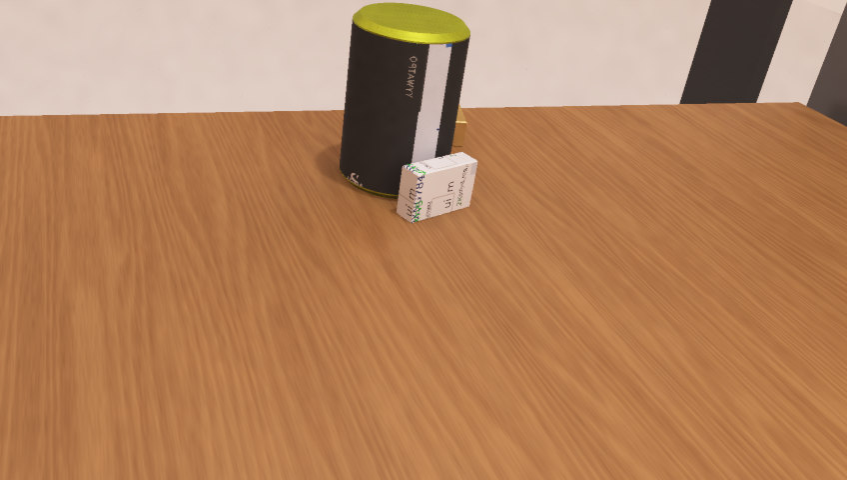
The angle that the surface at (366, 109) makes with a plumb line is 0°.
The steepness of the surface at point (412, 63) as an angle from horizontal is 90°.
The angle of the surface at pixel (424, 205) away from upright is 0°.
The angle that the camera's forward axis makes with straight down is 60°.
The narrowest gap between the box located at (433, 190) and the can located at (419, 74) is 0.006m.
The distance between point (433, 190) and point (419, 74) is 0.071m.
